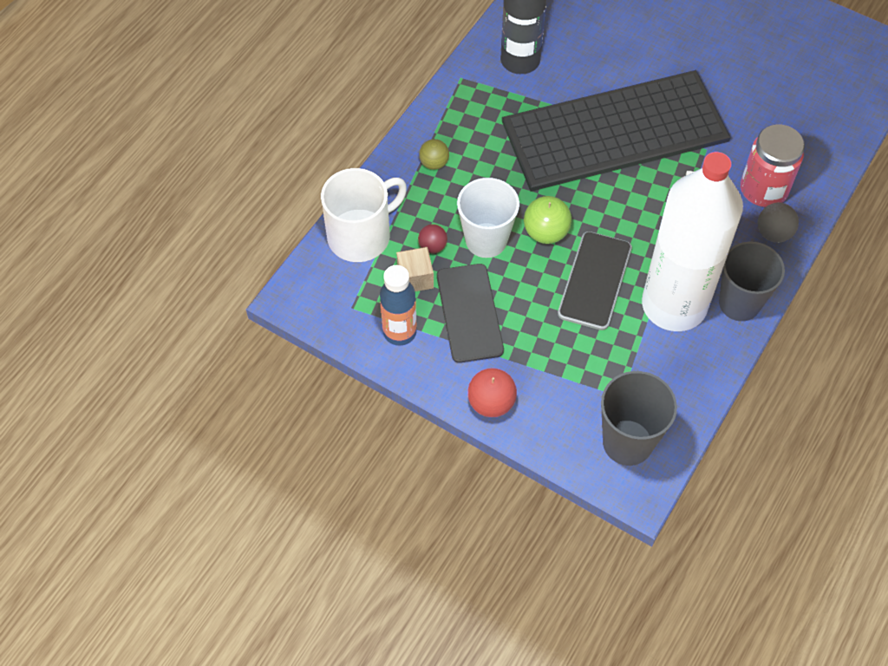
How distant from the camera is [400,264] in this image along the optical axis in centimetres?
171.7

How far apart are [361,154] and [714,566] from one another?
1.15 metres

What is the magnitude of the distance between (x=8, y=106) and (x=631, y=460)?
1.88m

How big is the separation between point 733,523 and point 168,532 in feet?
3.43

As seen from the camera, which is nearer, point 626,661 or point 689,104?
point 689,104

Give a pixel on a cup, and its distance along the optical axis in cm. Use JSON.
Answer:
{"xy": [636, 415], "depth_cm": 163.4}

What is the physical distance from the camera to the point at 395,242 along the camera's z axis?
5.847 ft

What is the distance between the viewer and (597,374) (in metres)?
1.68

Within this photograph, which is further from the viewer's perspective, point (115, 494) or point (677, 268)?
point (115, 494)

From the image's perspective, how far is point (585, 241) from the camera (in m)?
1.77

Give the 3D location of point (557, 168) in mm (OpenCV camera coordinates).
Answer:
(159, -230, 1821)

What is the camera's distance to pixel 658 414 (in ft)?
5.24

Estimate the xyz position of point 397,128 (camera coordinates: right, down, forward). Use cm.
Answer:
(-6.7, -29.5, 187.7)

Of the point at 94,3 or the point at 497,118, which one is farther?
the point at 94,3

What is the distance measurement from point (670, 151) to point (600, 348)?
331 millimetres

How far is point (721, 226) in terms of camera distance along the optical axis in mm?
1508

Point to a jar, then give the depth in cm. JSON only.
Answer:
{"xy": [773, 165], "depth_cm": 172.7}

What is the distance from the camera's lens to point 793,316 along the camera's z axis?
262.6cm

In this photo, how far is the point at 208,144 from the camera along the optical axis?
283.8cm
